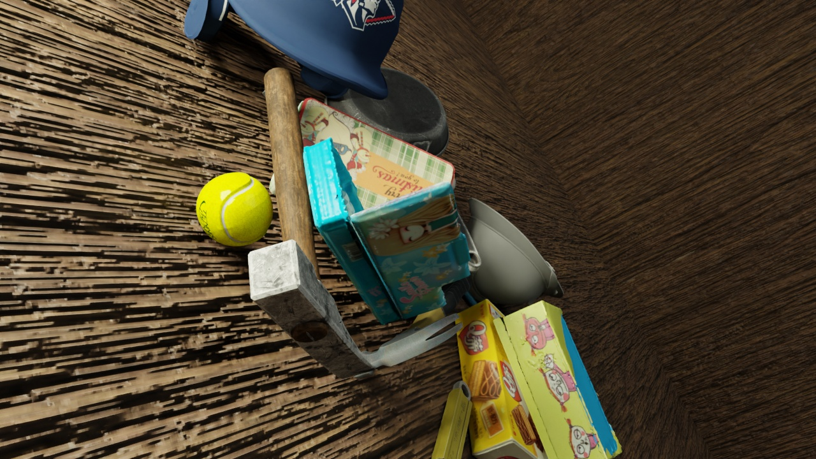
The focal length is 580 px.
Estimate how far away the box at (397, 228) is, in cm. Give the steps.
Edges: (331, 139), (381, 323)
Real size across the view ≈ 19.0 cm
Apparent size = √((381 - 331)² + (323 - 139)²) = 191 px
Depth = focal length · real size / apparent size = 580 · 19.0 / 191 = 57.7 cm
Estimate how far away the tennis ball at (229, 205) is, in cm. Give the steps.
Edges: (196, 209), (272, 209)
Real size across the view ≈ 6.8 cm
Apparent size = 272 - 196 = 76 px
Depth = focal length · real size / apparent size = 580 · 6.8 / 76 = 51.9 cm
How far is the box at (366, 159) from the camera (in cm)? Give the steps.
Edges: (297, 111), (454, 185)
Real size across the view ≈ 20.0 cm
Apparent size = √((454 - 297)² + (185 - 111)²) = 174 px
Depth = focal length · real size / apparent size = 580 · 20.0 / 174 = 66.7 cm
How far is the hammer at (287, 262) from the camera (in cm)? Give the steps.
Edges: (267, 70), (352, 376)
Real size across the view ≈ 30.7 cm
Apparent size = √((352 - 267)² + (376 - 70)²) = 318 px
Depth = focal length · real size / apparent size = 580 · 30.7 / 318 = 56.0 cm
